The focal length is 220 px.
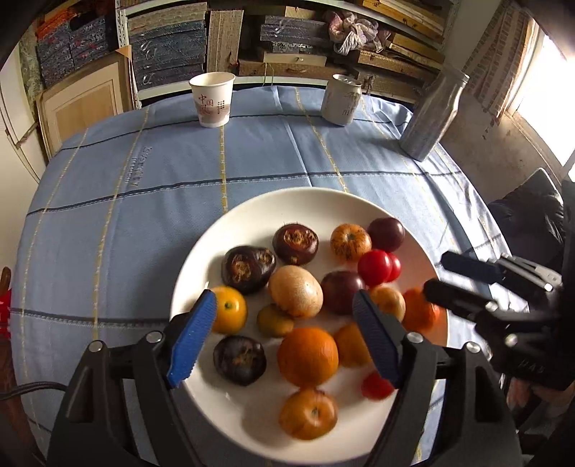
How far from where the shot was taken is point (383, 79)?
97.3 cm

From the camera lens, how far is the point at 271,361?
0.160 metres

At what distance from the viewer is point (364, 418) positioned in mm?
135

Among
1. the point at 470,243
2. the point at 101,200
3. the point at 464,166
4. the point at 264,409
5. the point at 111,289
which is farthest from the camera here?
the point at 464,166

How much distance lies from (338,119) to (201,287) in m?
0.357

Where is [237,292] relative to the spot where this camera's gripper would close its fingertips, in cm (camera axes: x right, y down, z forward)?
(-3.5, 0.7, 2.8)

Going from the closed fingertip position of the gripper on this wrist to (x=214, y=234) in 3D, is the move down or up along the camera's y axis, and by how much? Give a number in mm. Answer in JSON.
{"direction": "up", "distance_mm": 37}

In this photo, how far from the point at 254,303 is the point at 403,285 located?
0.155m

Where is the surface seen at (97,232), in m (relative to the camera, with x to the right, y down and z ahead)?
(-0.230, -0.006, 0.199)

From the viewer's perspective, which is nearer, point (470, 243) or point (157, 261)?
point (157, 261)

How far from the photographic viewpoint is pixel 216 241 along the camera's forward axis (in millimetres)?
183

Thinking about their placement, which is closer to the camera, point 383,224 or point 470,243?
point 383,224

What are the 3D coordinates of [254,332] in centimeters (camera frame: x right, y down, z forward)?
(-2.4, 7.9, 17.1)

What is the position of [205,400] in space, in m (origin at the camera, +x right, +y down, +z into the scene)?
(-0.055, 0.116, 0.117)

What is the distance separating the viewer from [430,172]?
0.350m

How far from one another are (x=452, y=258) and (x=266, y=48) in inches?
48.43

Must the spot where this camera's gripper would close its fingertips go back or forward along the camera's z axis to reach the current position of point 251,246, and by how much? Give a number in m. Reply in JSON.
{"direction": "forward", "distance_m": 0.053}

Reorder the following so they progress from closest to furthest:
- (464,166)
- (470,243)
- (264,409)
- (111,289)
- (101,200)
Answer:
(264,409), (111,289), (101,200), (470,243), (464,166)

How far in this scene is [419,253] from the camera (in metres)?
0.208

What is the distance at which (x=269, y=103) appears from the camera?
37.8cm

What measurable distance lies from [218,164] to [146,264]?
0.160 m

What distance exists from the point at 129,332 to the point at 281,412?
153 mm

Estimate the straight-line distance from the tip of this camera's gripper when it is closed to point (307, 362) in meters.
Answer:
0.049

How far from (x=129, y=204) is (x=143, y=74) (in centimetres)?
107.3

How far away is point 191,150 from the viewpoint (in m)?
0.286

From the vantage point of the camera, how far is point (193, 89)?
25.6 cm

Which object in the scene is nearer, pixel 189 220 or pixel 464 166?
pixel 189 220
